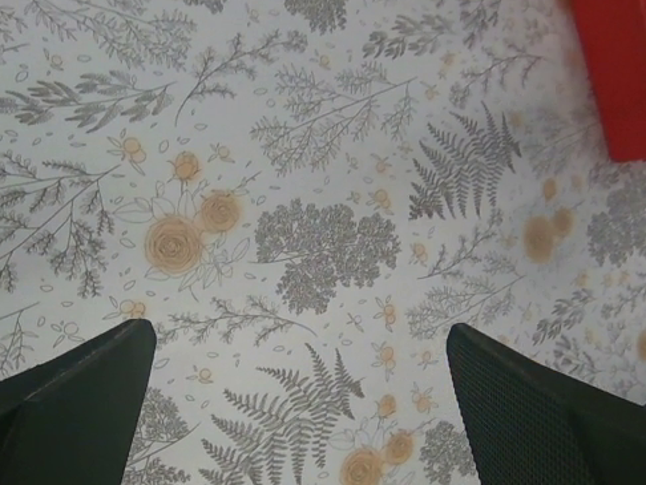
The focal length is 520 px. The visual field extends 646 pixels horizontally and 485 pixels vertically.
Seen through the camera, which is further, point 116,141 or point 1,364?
point 116,141

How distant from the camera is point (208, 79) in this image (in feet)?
1.226

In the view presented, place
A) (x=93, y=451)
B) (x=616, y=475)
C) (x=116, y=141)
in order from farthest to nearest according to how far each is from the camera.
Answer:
1. (x=116, y=141)
2. (x=93, y=451)
3. (x=616, y=475)

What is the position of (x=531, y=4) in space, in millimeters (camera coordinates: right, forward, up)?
(210, 546, 241)

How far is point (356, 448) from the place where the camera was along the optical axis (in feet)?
1.366

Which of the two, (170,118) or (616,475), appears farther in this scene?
(170,118)

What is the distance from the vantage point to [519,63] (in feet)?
1.746

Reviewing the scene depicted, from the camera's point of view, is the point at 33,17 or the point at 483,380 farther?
the point at 33,17

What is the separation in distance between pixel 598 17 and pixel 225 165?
1.415 feet

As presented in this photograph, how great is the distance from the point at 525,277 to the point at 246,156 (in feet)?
1.007

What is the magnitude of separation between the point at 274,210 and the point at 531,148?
292 millimetres

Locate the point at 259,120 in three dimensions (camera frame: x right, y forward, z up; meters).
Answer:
(-0.047, 0.391, 0.091)

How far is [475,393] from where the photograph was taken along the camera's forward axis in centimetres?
12.4

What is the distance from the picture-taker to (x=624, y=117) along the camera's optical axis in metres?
0.565

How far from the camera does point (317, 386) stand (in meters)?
0.402

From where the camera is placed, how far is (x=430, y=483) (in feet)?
1.480

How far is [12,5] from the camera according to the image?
1.033 ft

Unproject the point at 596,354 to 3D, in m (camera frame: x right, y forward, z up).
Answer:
(0.297, 0.571, -0.122)

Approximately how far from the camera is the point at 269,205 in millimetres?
391

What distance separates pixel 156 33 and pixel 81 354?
1.000 ft

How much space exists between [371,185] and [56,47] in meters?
0.248

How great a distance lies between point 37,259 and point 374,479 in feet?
1.007

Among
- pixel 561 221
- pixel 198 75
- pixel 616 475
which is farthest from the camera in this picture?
pixel 561 221
